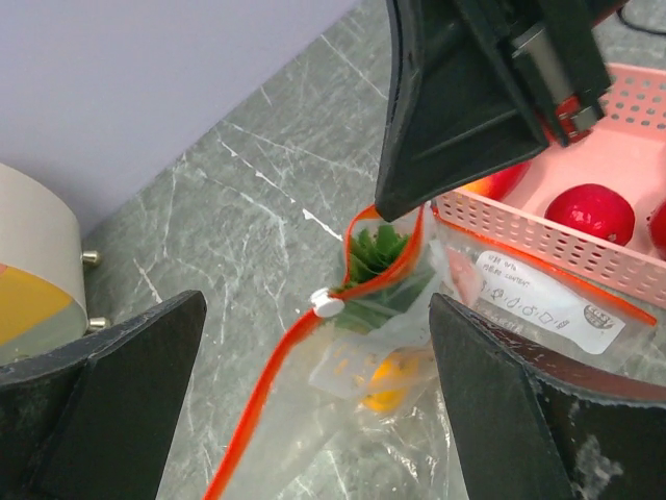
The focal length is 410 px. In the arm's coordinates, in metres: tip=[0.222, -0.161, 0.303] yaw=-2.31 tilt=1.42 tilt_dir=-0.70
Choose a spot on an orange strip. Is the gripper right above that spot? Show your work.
Orange strip: pixel (628, 307)
Going straight down, the gripper lands at: (417, 423)
Offset right in the picture ~ 0.205 m
Offset up in the picture ~ 0.093 m
Picture right, in the arm's axes = (cos(yaw), sin(yaw)) = (cos(-2.31), sin(-2.31)) = (-0.674, -0.739)
Picture up, in the arm's axes = (-sin(yaw), cos(yaw)) = (0.739, -0.674)
Move = offset right * picture right + offset up * picture up = 0.205 * (-0.674, -0.739) + 0.093 * (0.739, -0.674) = (-0.069, -0.214) m
New position = tip + move = (0.222, -0.161) + (-0.069, -0.214) = (0.153, -0.375) m
Distance to move = sqrt((-0.069)**2 + (-0.214)**2) = 0.225 m
Lined up (within 0.02 m)? 0.225 >= 0.02, so no
